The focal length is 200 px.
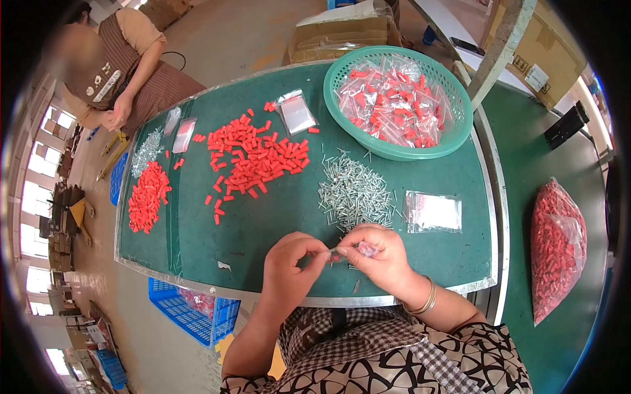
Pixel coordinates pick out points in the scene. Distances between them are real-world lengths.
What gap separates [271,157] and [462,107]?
38.8cm

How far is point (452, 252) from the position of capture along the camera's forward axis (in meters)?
0.308

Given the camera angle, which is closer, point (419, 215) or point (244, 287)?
point (419, 215)

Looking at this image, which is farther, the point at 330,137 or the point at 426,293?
the point at 330,137

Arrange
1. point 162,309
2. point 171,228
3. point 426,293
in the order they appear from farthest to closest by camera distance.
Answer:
point 162,309
point 171,228
point 426,293

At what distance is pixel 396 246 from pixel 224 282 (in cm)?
34.0

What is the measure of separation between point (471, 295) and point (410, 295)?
1.075ft

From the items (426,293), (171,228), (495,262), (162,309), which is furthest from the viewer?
(162,309)

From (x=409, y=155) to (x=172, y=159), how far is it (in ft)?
1.936

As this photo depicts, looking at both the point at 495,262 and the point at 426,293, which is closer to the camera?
the point at 426,293

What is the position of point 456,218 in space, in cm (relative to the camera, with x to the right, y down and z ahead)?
(26.2, 2.3, 30.8)

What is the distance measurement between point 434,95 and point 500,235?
12.78 inches

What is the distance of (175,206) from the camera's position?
43.4 cm

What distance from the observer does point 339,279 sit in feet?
1.110

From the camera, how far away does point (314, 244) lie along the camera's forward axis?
0.252m

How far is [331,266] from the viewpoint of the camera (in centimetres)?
34.4

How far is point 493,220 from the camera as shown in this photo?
29.6 centimetres

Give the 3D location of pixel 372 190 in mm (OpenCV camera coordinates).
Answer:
(101, -27, 342)

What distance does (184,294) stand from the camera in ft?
3.700

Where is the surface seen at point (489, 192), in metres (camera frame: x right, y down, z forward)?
(0.371, -0.029, 0.310)

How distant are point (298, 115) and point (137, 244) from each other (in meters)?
0.614

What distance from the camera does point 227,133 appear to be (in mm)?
429

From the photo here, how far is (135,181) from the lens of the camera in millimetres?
489
